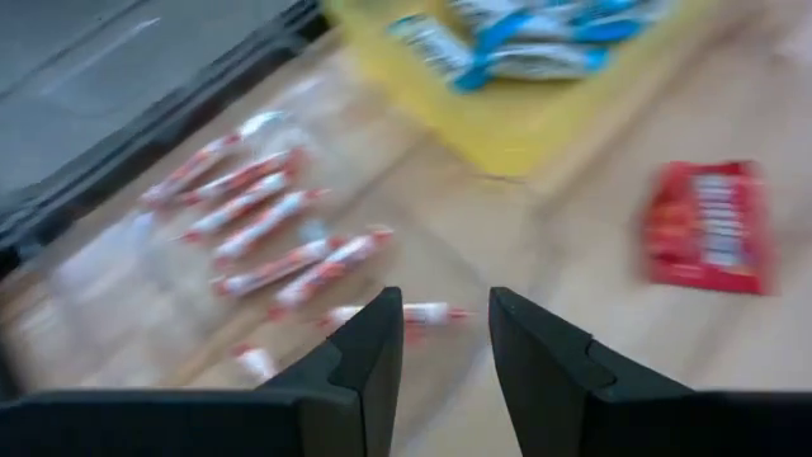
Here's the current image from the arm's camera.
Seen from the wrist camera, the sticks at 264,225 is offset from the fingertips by 10.4cm left.
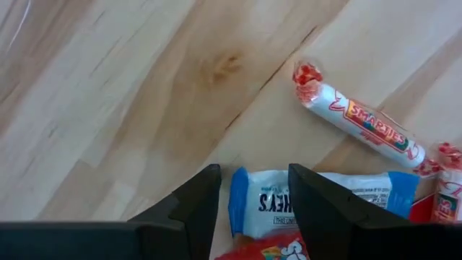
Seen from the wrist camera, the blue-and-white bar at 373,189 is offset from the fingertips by 5.6cm right.
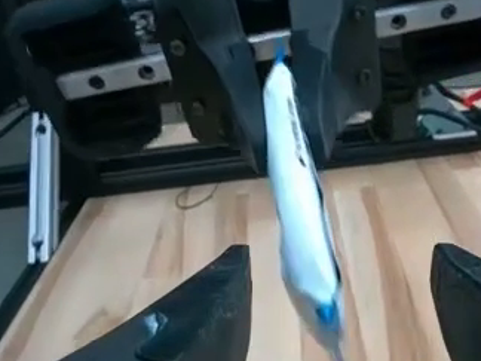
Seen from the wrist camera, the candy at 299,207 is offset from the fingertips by 1.3cm left.
